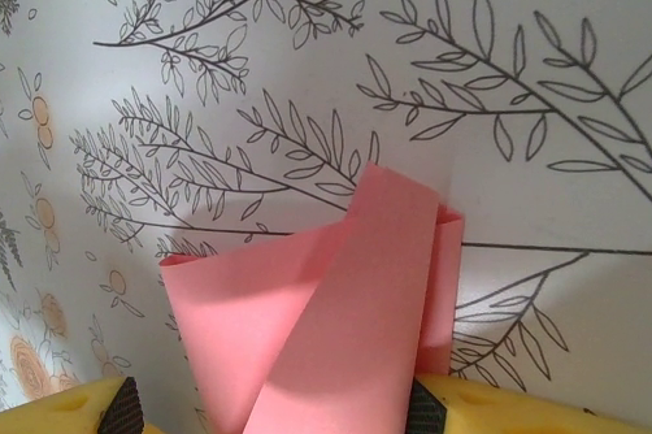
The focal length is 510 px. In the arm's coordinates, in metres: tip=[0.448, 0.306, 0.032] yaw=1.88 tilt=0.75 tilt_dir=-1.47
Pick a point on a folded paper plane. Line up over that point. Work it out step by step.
Folded paper plane: pixel (327, 322)
Spot straight below the gripper: (273, 398)
Gap right in the picture ~ 0.010 m
Gap up in the picture ~ 0.017 m
Picture right, in the arm's axes = (cos(yaw), sin(yaw)) = (cos(1.88), sin(1.88)) = (-0.304, 0.953)
Picture up, in the arm's axes = (-sin(yaw), cos(yaw)) = (-0.953, -0.304)
Move = gap right * picture right + gap up * picture up = 0.010 * (-0.304, 0.953) + 0.017 * (-0.953, -0.304) = (-0.019, 0.004) m
Goal = tip + move = (0.448, 0.306) + (-0.019, 0.004) = (0.429, 0.310) m
Distance to move = sqrt((-0.019)**2 + 0.004**2) = 0.019 m
Lined up to begin with (within 0.02 m)? 0.019 < 0.02, so yes
